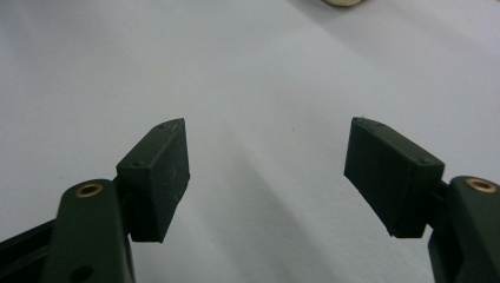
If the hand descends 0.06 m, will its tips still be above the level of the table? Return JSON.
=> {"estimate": false}
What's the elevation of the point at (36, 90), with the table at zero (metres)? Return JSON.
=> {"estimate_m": 0.000}
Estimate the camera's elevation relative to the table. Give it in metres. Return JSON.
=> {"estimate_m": 0.143}
